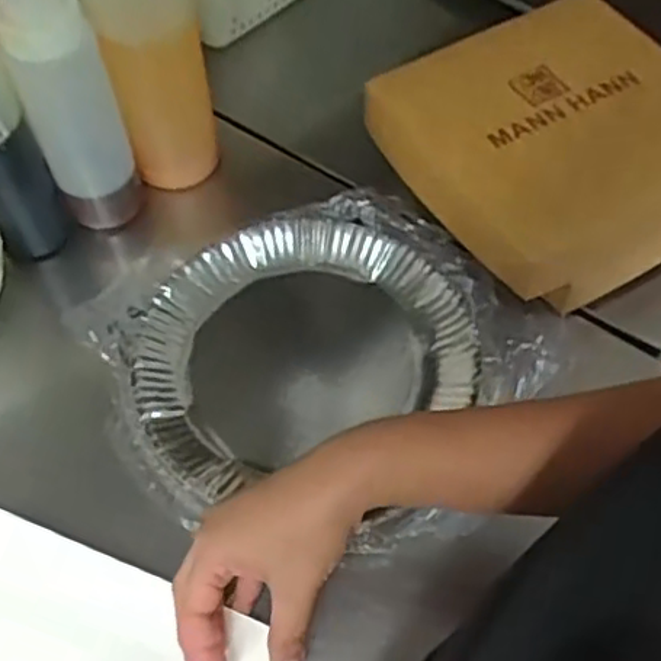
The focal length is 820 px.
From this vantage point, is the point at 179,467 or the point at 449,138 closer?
the point at 179,467

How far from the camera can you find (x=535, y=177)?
555 mm

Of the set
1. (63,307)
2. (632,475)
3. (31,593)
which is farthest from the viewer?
(63,307)

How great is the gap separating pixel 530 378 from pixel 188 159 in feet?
1.055

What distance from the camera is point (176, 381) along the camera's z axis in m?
0.544

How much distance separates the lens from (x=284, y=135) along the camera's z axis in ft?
2.859

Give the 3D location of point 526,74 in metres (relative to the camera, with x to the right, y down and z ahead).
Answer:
(0.145, -0.186, 0.625)

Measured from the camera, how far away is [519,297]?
1.864 feet

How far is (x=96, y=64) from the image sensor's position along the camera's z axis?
0.573 metres

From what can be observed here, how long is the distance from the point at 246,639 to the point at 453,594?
0.648 ft

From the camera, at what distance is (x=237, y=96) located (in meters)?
0.834

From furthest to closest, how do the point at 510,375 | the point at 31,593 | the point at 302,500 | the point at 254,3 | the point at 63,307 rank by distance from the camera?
the point at 254,3 → the point at 63,307 → the point at 510,375 → the point at 31,593 → the point at 302,500

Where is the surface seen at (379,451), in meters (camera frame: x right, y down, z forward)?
(0.024, 0.059, 0.394)

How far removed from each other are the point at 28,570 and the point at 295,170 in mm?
395

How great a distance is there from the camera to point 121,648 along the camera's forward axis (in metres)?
0.476

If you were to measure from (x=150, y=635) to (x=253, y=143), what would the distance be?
1.382 ft

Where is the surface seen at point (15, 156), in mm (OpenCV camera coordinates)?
(-218, -118, 583)

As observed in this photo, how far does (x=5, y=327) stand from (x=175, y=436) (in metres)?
0.193

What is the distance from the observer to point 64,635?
1.571 ft

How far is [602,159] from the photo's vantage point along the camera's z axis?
565 mm

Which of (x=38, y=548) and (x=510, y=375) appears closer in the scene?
(x=38, y=548)

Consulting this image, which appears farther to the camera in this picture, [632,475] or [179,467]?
[179,467]

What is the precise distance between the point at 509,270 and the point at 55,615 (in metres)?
0.360
